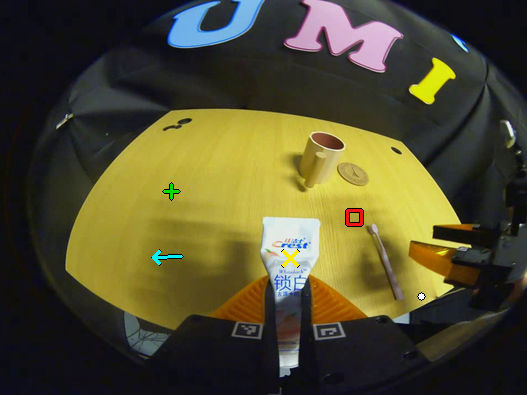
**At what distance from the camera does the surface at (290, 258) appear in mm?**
roughly 118 mm

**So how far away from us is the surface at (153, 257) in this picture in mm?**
roughly 236 mm

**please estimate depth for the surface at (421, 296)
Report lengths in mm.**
roughly 186 mm

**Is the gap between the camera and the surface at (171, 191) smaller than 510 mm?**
yes

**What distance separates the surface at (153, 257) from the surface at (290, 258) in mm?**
roughly 246 mm

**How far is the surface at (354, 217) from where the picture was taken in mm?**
roughly 323 mm

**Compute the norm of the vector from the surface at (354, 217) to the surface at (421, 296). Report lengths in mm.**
roughly 260 mm

